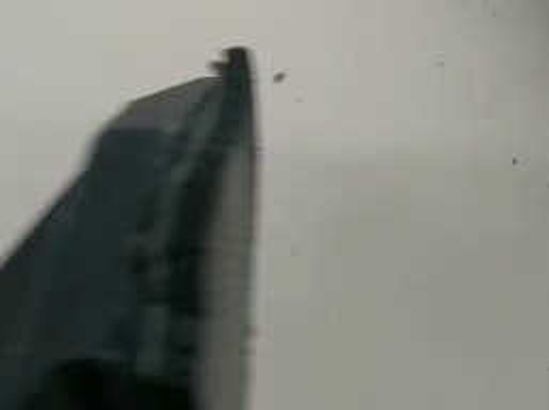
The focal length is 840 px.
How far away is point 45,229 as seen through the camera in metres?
0.07

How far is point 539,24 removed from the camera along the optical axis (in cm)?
17.1

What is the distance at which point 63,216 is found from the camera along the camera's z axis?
0.07 m

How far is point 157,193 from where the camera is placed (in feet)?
0.22

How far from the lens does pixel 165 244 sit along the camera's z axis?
0.07 meters
